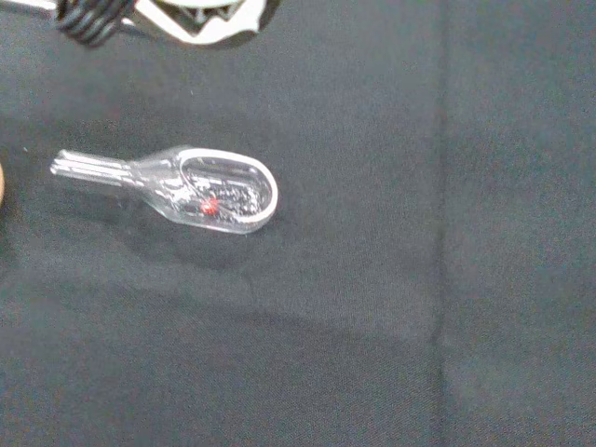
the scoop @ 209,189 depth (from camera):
26.7 centimetres
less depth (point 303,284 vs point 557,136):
point 303,284
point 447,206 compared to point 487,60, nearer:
point 447,206
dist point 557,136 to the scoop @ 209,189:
19.7 centimetres
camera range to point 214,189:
26.8 centimetres
